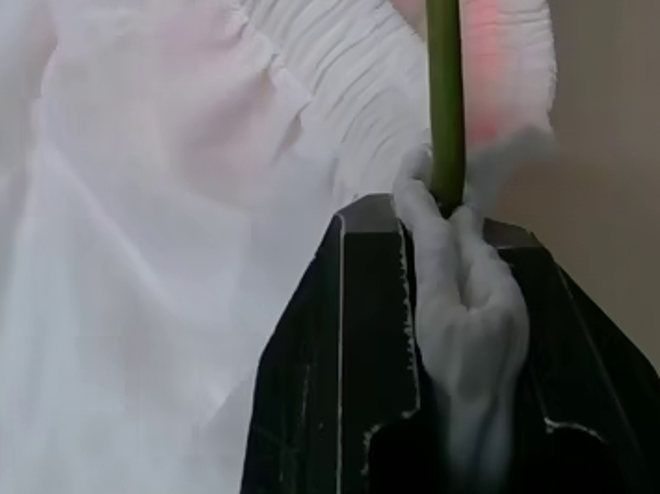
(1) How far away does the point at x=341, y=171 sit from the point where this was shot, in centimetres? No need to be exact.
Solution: Its depth is about 11 centimetres.
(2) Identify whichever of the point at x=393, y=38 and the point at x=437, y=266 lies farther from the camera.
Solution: the point at x=393, y=38
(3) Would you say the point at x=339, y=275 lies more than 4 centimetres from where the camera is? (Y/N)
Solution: Y
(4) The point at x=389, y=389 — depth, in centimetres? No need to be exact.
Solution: I'd say 6 centimetres.
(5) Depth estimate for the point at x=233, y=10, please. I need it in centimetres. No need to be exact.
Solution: That's 12 centimetres.
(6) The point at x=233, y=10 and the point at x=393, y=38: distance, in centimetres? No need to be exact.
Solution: It's about 3 centimetres.
